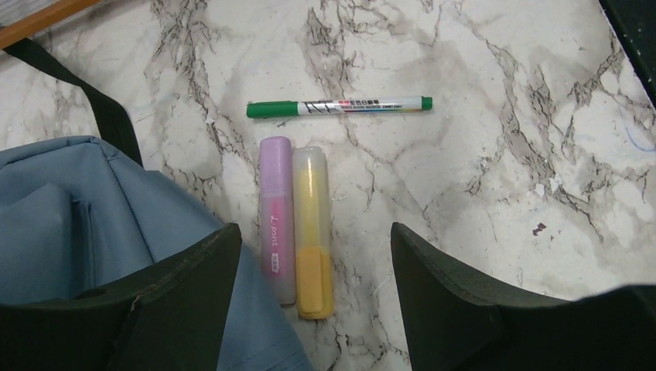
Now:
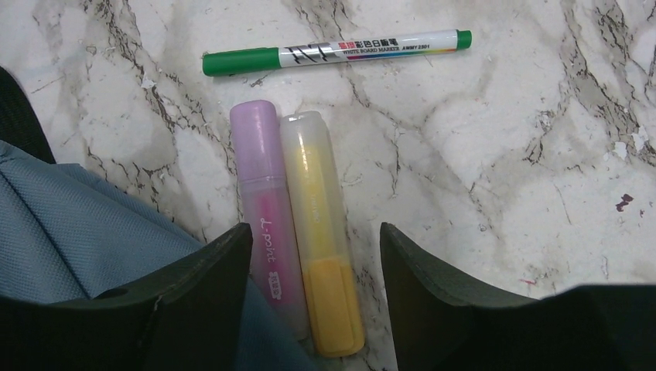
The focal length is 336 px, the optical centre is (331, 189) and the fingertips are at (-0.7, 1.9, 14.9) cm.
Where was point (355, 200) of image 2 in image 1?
[339, 211]
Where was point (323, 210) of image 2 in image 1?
[315, 215]
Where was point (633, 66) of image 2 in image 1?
[554, 129]
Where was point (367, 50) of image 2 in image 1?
[357, 107]
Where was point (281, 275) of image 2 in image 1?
[280, 256]
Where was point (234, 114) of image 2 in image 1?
[263, 144]
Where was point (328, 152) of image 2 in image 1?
[324, 175]
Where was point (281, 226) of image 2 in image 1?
[284, 223]
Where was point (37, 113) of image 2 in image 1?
[137, 135]
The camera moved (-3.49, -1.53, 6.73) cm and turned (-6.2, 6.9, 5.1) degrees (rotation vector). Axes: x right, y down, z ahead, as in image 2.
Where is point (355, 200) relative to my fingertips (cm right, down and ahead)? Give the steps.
Match in image 1: (339, 211)
Lens distortion: small
Without the rotation = (339, 211) rotated by (6.2, -6.9, -5.1) degrees = (299, 176)
Parallax in x = 299 - 355 = -56 px
Pixels from centre = 299 - 331 = -32 px
Depth = (focal length × move right - pixels from centre × move ahead) / parallax = (336 × (-3.49) - (-32) × 6.73) / (-56) = (-1172.64 - (-215.36)) / (-56) = -957.28 / (-56) = 17.1 cm
Right of the camera = (x - centre x) × depth / focal length = (355 - 331) × 17.1 / 336 = 1.2 cm
Down from the camera = (y - centre y) × depth / focal length = (200 - 189) × 17.1 / 336 = 0.6 cm
From the fingertips = (right, down, depth) - fingertips = (1.2, 0.6, 17.1) - (-0.7, 1.9, 14.9) = (1.9, -1.3, 2.2) cm
If I closed now, would that point be between the fingertips? no
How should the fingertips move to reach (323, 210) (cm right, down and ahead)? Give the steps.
Match in image 1: (315, 215)
Lens distortion: small
Without the rotation = (315, 215) rotated by (6.2, -6.9, -5.1) degrees = (275, 182)
Parallax in x = 275 - 323 = -48 px
Pixels from centre = 275 - 331 = -56 px
Depth = (focal length × move right - pixels from centre × move ahead) / parallax = (336 × (-3.49) - (-56) × 6.73) / (-48) = (-1172.64 - (-376.88)) / (-48) = -795.76 / (-48) = 16.6 cm
Right of the camera = (x - centre x) × depth / focal length = (323 - 331) × 16.6 / 336 = -0.4 cm
Down from the camera = (y - centre y) × depth / focal length = (210 - 189) × 16.6 / 336 = 1.0 cm
From the fingertips = (right, down, depth) - fingertips = (-0.4, 1.0, 16.6) - (-0.7, 1.9, 14.9) = (0.3, -0.9, 1.7) cm
If I closed now, would that point be between the fingertips? no
